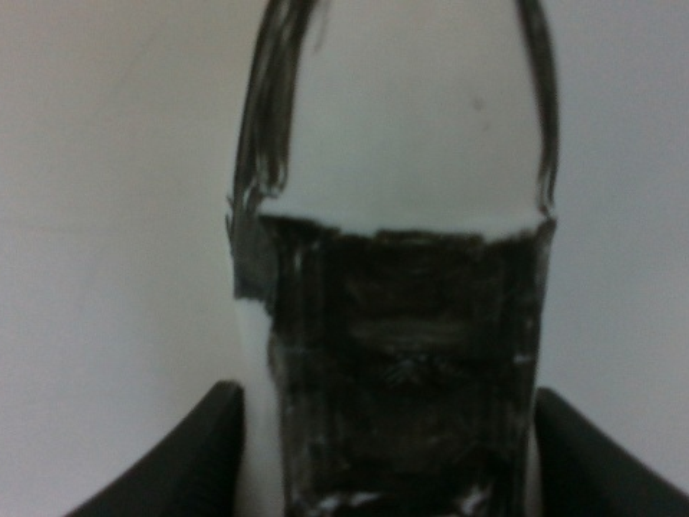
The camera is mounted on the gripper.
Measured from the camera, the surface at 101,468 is 0.135 m away.
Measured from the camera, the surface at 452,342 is 0.082 m away.
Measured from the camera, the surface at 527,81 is 0.085 m away.
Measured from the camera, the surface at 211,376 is 0.133 m away.
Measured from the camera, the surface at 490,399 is 0.084 m away.
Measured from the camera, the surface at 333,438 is 0.081 m away.
